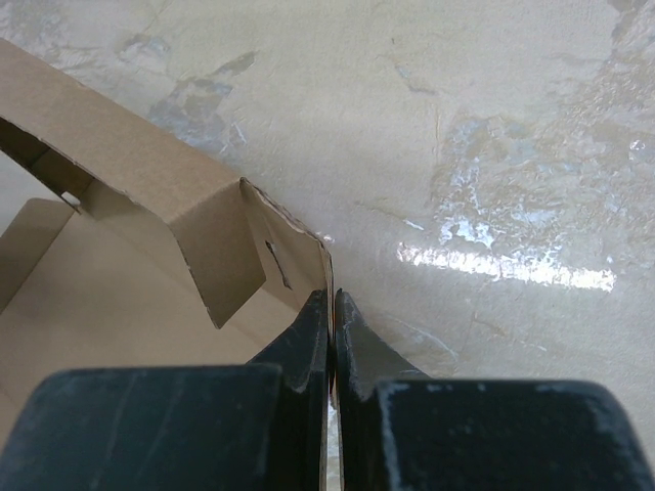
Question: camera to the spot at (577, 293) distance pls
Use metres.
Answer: Roughly 0.208 m.

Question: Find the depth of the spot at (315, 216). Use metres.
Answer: 0.251 m.

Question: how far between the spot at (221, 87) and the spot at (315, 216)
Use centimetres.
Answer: ~12.1 cm

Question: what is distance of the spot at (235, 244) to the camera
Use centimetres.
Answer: 13.9 cm.

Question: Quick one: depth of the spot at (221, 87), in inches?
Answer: Roughly 11.2 in.

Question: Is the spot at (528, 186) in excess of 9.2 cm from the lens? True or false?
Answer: True

